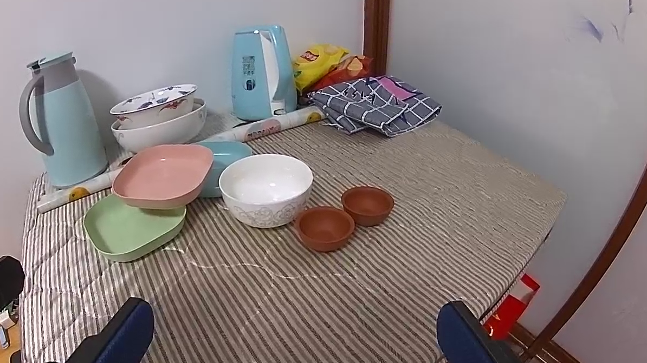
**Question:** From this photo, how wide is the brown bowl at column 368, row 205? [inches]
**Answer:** Somewhere near 2.7 in.

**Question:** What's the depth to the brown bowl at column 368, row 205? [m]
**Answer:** The brown bowl at column 368, row 205 sits about 0.455 m away.

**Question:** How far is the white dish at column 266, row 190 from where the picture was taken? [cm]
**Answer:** 46.8 cm.

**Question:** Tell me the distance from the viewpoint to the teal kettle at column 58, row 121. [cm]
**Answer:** 45.2 cm.

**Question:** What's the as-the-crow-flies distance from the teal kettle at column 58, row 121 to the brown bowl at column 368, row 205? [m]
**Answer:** It comes to 0.526 m.

